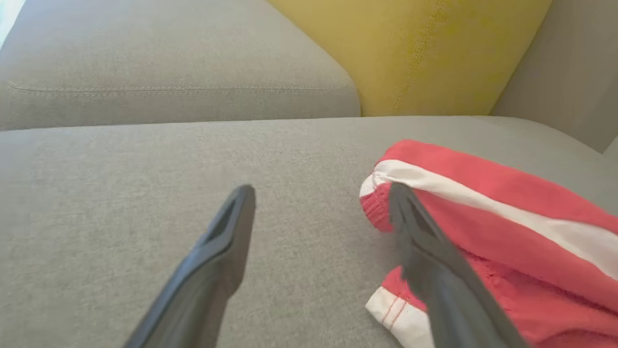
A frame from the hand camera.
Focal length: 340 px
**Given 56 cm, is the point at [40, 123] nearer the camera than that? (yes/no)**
Yes.

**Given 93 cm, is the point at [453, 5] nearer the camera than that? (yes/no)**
Yes.

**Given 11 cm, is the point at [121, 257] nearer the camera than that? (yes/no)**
No.

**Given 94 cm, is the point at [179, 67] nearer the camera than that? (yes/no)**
Yes.

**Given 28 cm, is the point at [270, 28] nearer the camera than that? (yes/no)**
No.

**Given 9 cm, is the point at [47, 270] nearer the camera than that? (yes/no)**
No.

